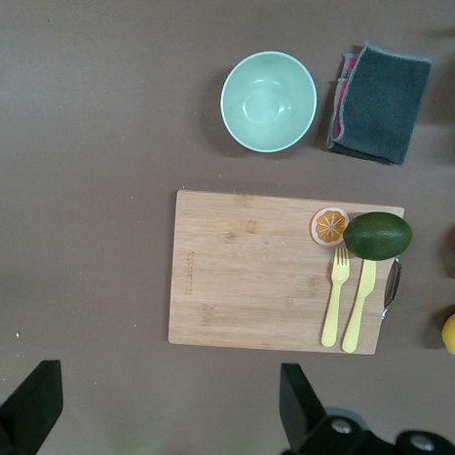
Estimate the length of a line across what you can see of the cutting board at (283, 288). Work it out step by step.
Real size ≈ 23.7 cm
Edge pixels: (279, 349), (290, 198)
Size in the image = √((290 - 279)² + (349 - 198)²) = 151 px
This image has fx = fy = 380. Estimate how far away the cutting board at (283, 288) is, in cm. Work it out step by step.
Depth = focal length · real size / size in the image = 380 · 23.7 / 151 = 59.6 cm
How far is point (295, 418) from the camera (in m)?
0.124
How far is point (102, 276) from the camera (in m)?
0.574
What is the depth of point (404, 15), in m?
0.493
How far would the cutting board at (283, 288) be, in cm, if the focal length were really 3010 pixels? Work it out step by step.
Depth = focal length · real size / size in the image = 3010 · 23.7 / 151 = 472.4 cm
